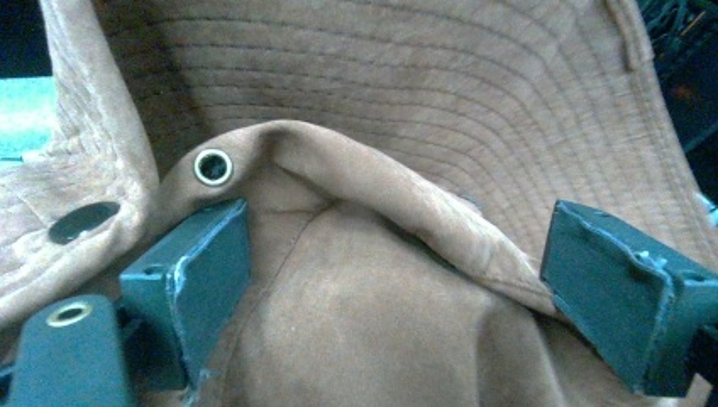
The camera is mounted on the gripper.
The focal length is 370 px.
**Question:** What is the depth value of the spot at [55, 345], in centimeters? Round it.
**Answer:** Looks like 5 cm.

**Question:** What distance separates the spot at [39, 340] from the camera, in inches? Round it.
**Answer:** Somewhere near 2 in.

